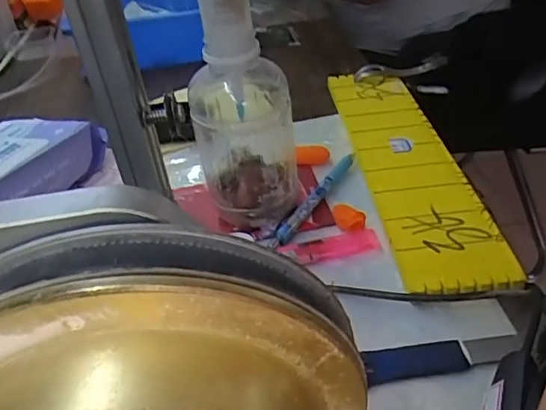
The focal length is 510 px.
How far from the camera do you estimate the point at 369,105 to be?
55.2cm

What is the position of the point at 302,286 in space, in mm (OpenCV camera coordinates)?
(8, 21, 134)

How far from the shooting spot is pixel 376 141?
490 mm

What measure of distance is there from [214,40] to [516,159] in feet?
2.48

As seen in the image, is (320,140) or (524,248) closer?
(320,140)

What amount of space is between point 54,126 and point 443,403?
43.0 centimetres

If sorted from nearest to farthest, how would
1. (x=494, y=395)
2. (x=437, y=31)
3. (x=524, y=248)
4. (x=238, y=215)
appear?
(x=494, y=395) → (x=238, y=215) → (x=437, y=31) → (x=524, y=248)

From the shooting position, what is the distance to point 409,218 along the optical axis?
1.321 feet

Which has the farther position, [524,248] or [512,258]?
[524,248]

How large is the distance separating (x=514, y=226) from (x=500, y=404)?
119.1 centimetres

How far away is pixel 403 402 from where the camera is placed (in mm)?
298

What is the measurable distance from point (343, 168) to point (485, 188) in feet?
2.83

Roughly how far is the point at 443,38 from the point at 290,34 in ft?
0.77

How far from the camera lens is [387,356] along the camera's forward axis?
1.054 ft

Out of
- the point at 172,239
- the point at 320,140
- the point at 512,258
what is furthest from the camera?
the point at 320,140

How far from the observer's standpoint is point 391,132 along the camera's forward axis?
50.2cm

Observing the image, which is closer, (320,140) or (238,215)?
(238,215)

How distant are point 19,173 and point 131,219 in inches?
15.01

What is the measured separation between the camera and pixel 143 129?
29.1cm

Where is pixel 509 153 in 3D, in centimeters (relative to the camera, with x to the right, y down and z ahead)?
(42.0, -9.1, 91.1)

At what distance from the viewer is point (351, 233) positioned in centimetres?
40.2

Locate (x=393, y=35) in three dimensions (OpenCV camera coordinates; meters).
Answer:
(0.181, -0.256, 0.775)

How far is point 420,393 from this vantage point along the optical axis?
30.1cm
